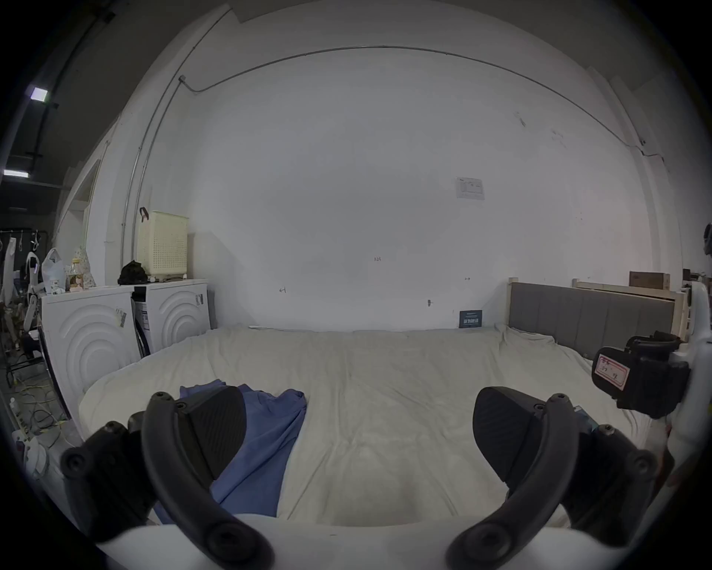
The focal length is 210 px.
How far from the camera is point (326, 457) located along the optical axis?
0.340 metres

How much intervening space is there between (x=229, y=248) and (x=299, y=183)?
717 mm

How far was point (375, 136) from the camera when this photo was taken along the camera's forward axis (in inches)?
49.91

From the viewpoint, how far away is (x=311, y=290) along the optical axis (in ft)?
4.516

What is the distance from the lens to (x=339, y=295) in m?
1.363

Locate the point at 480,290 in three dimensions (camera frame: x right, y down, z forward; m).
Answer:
(0.849, 0.036, 1.287)

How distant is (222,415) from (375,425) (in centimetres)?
49.7

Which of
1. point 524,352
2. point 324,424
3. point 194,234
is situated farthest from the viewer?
point 194,234

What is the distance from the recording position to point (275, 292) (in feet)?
4.593

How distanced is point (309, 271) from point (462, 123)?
163.5 centimetres

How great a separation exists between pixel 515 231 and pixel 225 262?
2185 mm

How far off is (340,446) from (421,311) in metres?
1.073

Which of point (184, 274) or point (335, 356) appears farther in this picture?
point (184, 274)

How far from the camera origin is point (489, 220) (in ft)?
4.094

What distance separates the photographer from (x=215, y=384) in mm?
558

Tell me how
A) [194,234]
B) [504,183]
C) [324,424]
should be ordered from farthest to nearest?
[194,234]
[504,183]
[324,424]

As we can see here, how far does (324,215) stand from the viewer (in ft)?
4.398

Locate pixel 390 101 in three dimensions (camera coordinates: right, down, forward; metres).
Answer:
(0.263, -1.438, 1.226)

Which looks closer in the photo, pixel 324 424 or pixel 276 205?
pixel 324 424

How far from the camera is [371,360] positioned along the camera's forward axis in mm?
843

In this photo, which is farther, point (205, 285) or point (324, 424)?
point (205, 285)

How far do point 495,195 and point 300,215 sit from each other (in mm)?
1406

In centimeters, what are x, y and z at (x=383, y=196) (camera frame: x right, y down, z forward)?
(18.0, -58.7, 130.0)
